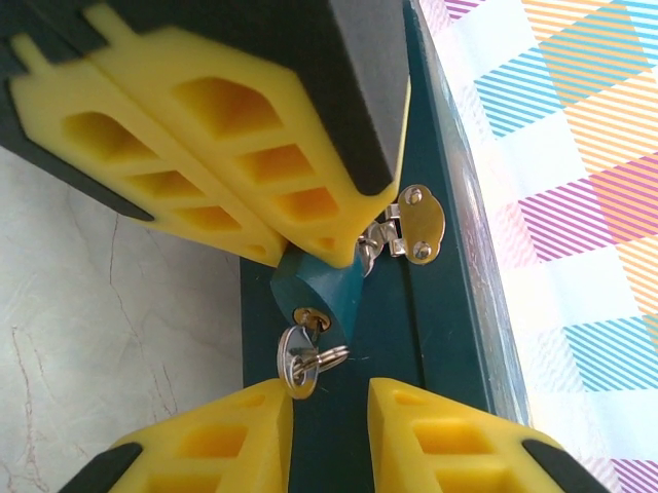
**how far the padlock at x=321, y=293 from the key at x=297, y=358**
0.015 meters

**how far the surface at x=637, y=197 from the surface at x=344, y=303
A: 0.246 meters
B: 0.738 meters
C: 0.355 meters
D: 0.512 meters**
D

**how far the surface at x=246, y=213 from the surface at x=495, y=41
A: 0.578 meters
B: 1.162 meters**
A

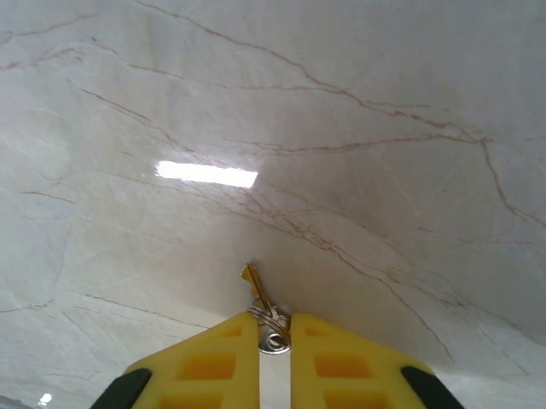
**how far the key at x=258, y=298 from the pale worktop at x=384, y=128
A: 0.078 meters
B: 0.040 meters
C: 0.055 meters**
C

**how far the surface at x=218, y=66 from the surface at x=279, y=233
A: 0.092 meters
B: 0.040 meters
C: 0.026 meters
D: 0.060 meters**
B

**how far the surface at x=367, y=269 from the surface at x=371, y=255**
0.004 meters

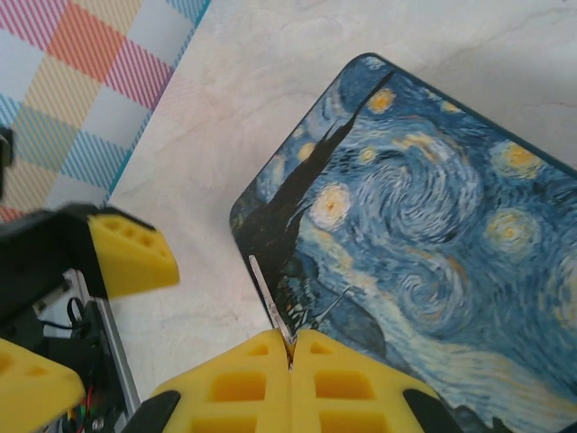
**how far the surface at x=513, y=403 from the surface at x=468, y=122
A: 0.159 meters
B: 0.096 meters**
B

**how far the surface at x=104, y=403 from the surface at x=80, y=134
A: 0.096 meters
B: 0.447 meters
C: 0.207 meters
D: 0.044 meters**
B

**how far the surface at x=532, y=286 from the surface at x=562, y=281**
0.007 meters

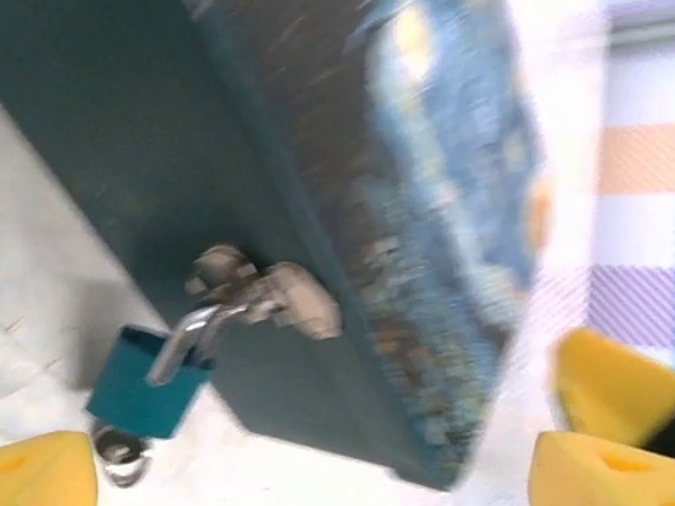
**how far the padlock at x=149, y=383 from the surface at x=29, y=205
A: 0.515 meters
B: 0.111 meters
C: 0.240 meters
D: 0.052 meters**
D

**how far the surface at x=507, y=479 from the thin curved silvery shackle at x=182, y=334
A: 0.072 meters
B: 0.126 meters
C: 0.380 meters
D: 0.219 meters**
C

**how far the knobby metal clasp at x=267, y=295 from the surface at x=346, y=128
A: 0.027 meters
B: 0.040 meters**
B

